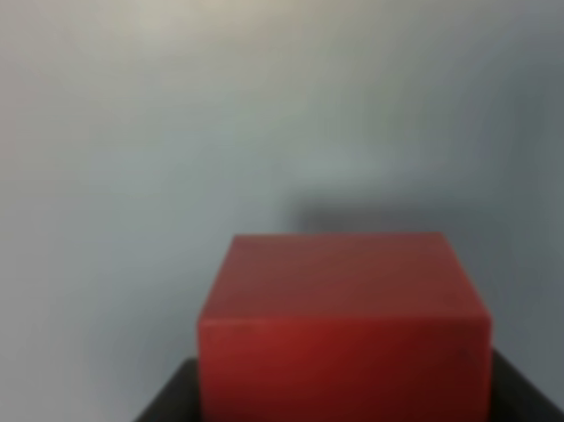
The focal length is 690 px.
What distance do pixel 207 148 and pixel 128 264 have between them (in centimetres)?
3.6

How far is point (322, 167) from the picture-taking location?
0.168m

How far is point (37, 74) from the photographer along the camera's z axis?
0.165 m

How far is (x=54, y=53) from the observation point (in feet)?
0.537

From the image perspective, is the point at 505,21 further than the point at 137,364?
No

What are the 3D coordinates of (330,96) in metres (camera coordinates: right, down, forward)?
(0.011, -0.027, 0.164)

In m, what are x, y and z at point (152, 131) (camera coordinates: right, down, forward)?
(-0.031, -0.019, 0.167)

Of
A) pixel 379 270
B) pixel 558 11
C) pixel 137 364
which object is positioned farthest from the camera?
pixel 137 364

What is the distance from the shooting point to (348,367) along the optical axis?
0.093 m

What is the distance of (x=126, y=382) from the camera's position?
184 mm

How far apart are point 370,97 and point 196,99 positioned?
41 millimetres

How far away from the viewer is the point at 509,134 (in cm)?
16.4

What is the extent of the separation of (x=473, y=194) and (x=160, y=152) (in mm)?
76

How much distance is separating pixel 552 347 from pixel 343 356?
4.17 inches

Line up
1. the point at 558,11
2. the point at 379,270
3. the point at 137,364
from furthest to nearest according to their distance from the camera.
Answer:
the point at 137,364 → the point at 558,11 → the point at 379,270

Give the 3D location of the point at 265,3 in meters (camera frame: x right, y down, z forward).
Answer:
(-0.004, -0.047, 0.159)

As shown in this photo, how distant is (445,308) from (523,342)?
0.310 feet

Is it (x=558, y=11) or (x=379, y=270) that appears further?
(x=558, y=11)

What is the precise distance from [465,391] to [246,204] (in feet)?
0.288

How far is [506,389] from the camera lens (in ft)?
0.321

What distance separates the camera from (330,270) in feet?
0.355

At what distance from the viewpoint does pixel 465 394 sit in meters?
0.094

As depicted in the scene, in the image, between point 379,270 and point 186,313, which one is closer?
point 379,270
